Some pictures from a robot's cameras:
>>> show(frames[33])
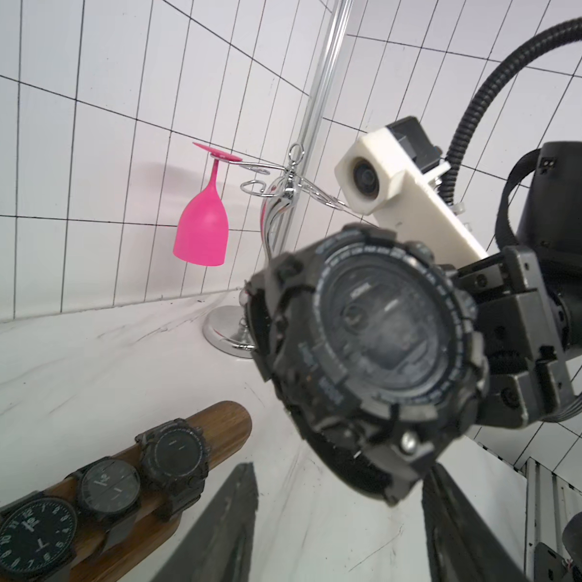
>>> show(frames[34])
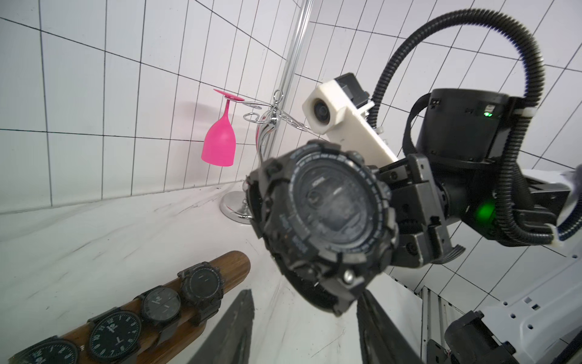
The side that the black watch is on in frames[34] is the left.
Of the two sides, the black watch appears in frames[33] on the left.
